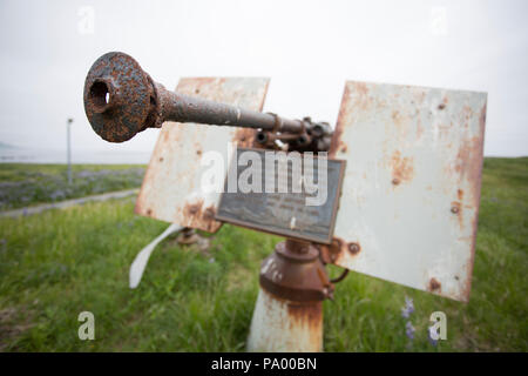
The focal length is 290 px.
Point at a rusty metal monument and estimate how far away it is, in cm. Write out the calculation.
Pixel: (366, 182)
Edge pixels: (88, 119), (475, 228)
Size in the image = √((475 - 88)² + (228 - 119)²) = 402 px
True size ≈ 149.5 cm
Distance from the camera = focal length · true size / size in the image = 290 · 149.5 / 402 = 107.8 cm
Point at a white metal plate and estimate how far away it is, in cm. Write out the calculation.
Pixel: (411, 185)
Edge pixels: (404, 86), (418, 288)
Size in the image = √((418 - 404)² + (288 - 86)²) = 202 px
True size ≈ 73.1 cm
Distance from the camera = focal length · true size / size in the image = 290 · 73.1 / 202 = 104.9 cm
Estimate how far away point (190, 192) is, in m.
1.307
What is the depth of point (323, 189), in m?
1.085
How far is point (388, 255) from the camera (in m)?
1.014
